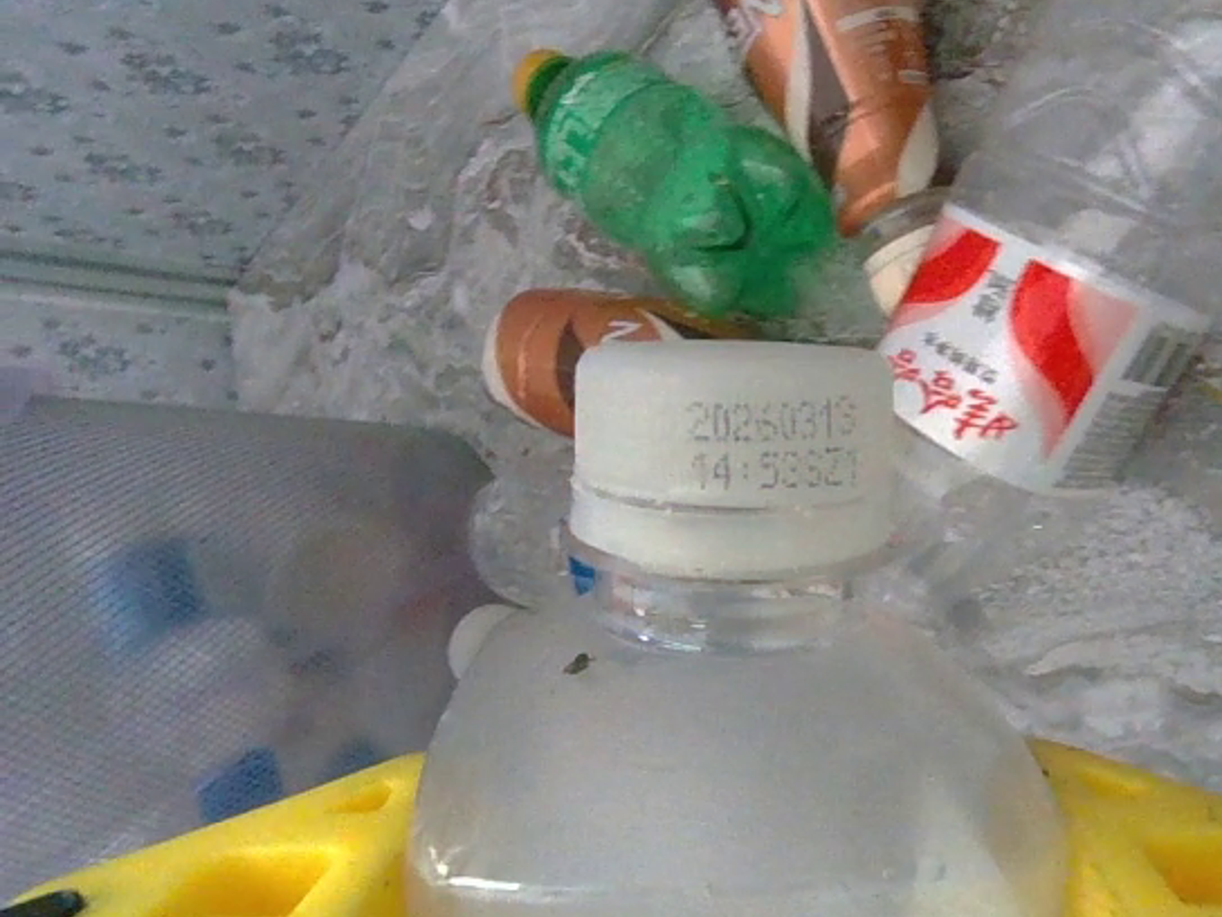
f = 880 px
Operator: Facing the same way as the lens, would the brown bottle @ (816,1) be off to your left or right? Format: JSON
Robot: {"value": "right"}
Operator: If a hook dragged the brown bottle @ (816,1) horizontally until it reached the nearer side edge of the picture, would it move left or right? Format: JSON
Robot: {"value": "right"}
